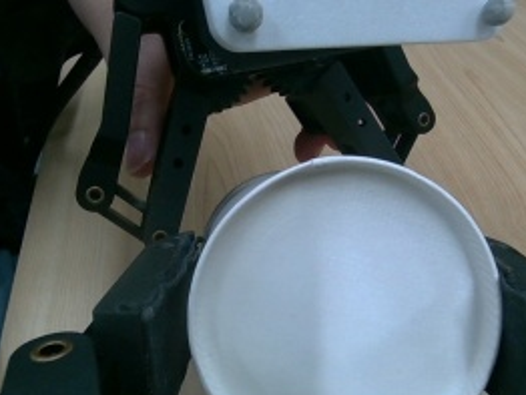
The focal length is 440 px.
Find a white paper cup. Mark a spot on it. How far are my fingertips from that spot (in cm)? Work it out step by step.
Where the fingertips would meet: pixel (322, 273), depth ≈ 11.2 cm
White paper cup: pixel (346, 309), depth ≈ 8.3 cm
Ahead = object depth − fingertip depth = 8.3 − 11.2 = -2.9 cm
Right of the fingertips ≈ 0.2 cm
Down from the fingertips ≈ 0.5 cm
Total distance = √(ahead² + right² + down²) = √((-2.9)² + 0.2² + 0.5²) = 2.9 cm
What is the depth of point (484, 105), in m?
0.330
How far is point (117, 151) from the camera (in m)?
0.122
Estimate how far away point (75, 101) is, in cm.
37.8
